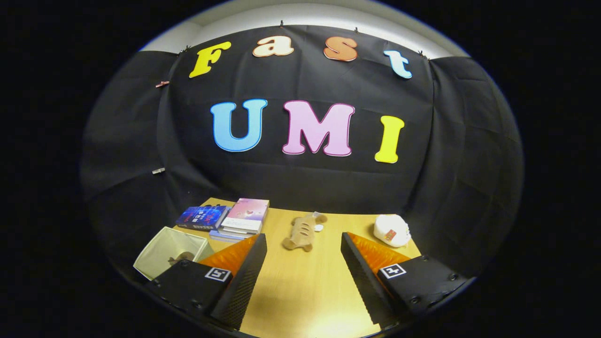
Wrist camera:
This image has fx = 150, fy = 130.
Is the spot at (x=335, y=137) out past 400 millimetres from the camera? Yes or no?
Yes.
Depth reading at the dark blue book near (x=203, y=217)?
603 millimetres.
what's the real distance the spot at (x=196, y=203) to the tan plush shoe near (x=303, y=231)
976 millimetres.
